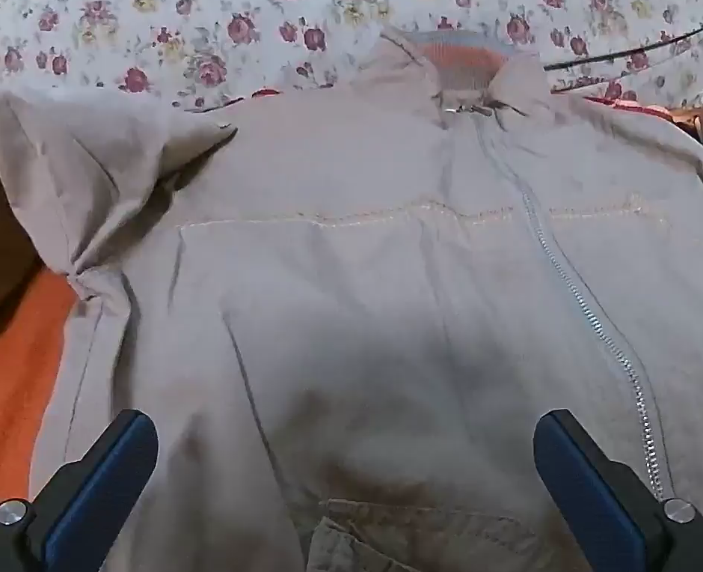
estimated depth of the surface at (302, 457) (millimeters): 143
the surface at (459, 43) depth value (millimeters): 364
the surface at (399, 141) farther than the surface at (259, 328) by (millimeters): 117
the surface at (442, 507) depth (millimeters): 132
camera-to-surface at (232, 164) distance (millimeters): 282
distance camera to the surface at (512, 135) (millimeters): 306
